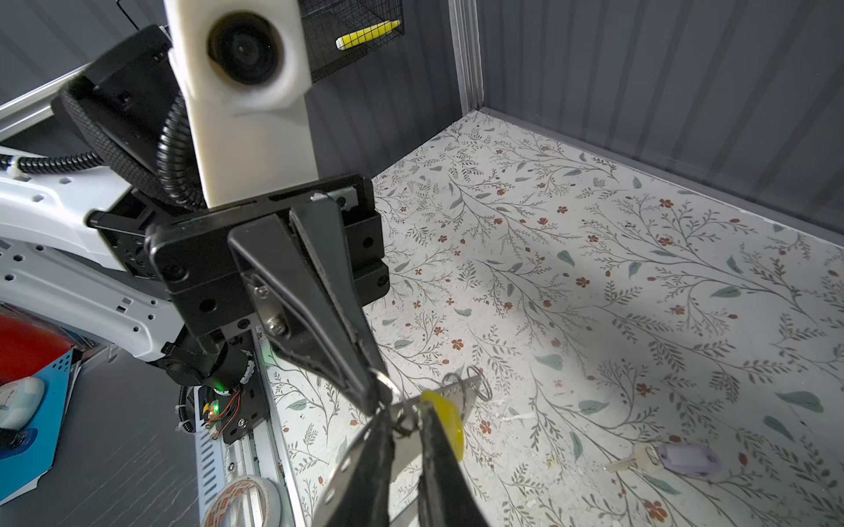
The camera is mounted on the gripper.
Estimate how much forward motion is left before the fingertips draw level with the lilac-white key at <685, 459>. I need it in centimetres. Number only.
11.8

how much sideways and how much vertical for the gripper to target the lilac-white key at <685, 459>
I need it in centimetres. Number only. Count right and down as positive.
27.2, 20.7

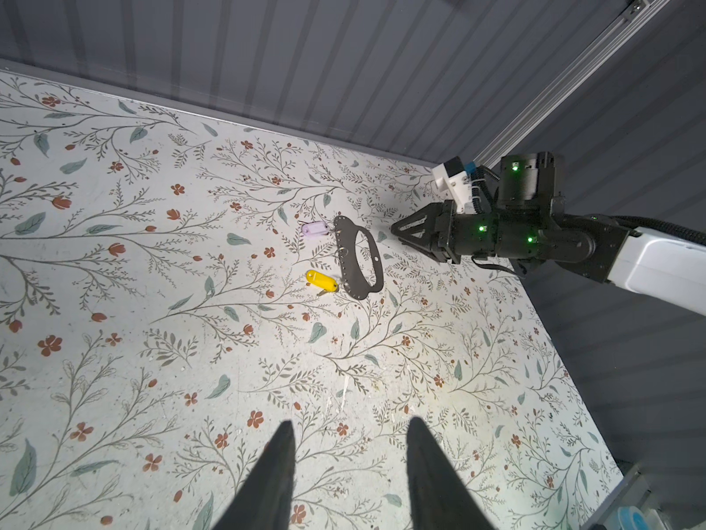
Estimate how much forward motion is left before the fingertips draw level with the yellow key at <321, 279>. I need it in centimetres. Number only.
32.2

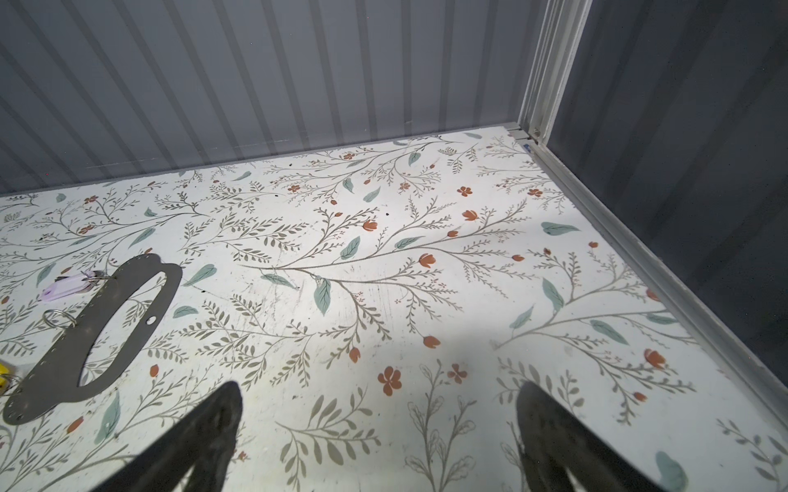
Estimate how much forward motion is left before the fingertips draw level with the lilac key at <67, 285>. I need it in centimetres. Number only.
16.2

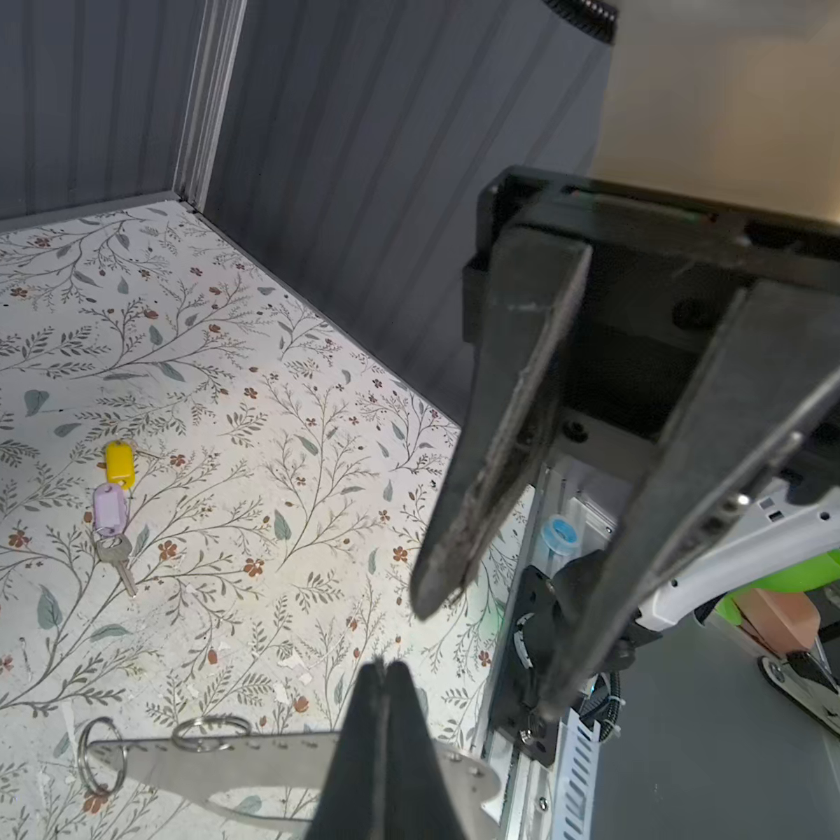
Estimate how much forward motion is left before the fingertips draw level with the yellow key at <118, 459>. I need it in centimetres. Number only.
30.8

